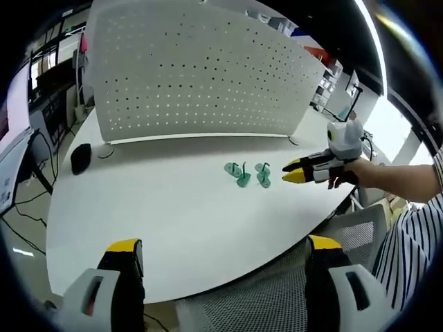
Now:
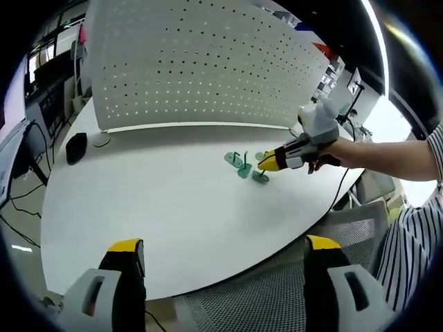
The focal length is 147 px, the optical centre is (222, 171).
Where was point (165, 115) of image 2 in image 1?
[167, 128]
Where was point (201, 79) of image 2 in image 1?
[199, 92]
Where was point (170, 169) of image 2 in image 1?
[172, 180]
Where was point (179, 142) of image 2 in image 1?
[180, 153]
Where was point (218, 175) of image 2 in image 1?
[218, 185]
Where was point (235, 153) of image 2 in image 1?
[234, 164]
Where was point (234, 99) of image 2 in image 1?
[232, 111]
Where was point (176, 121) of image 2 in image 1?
[177, 133]
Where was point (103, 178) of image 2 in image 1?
[108, 188]
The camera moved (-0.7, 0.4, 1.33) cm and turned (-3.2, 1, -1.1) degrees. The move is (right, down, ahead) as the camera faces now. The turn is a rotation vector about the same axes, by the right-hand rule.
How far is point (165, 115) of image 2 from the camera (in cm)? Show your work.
In image 1: (167, 128)
Lens distortion: too large to triangulate
Depth ≈ 34.4 cm
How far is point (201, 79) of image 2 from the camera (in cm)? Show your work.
In image 1: (199, 92)
Lens distortion: too large to triangulate
Depth ≈ 30.1 cm
